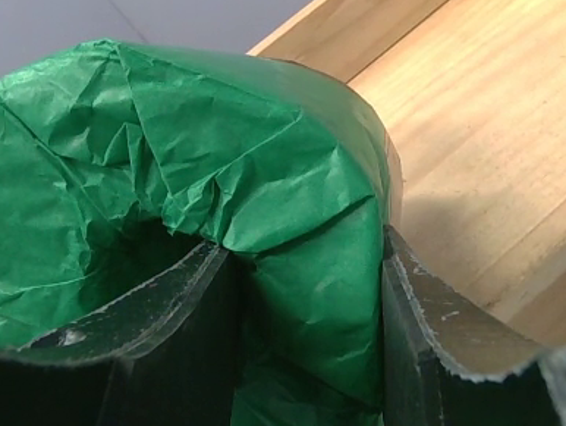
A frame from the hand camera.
Q: What distance separates the point at x=288, y=266 from the camera?
A: 4.7 inches
Q: Identify the one closer to the camera: the held green roll at x=162, y=163 or the point at x=200, y=41.
A: the held green roll at x=162, y=163
Q: The held green roll at x=162, y=163 from the point at x=465, y=134, distance?
A: 7.4 inches
